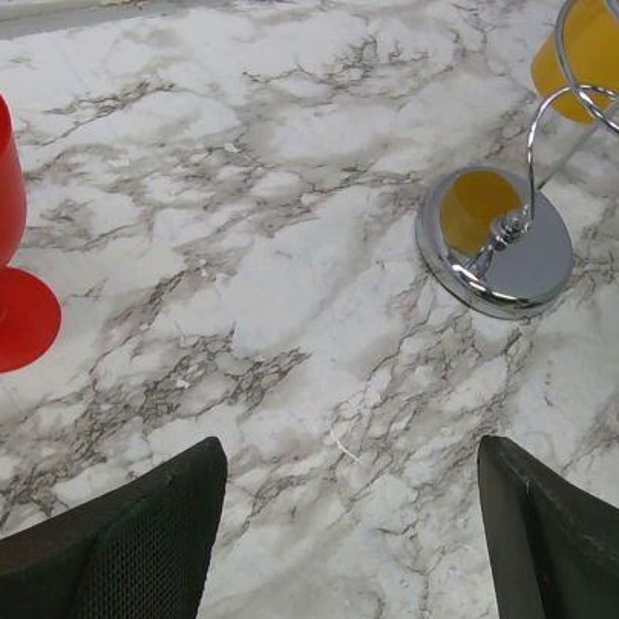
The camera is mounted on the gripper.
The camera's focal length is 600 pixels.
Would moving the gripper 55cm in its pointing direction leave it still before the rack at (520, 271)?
no
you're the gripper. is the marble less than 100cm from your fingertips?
yes
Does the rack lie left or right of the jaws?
right
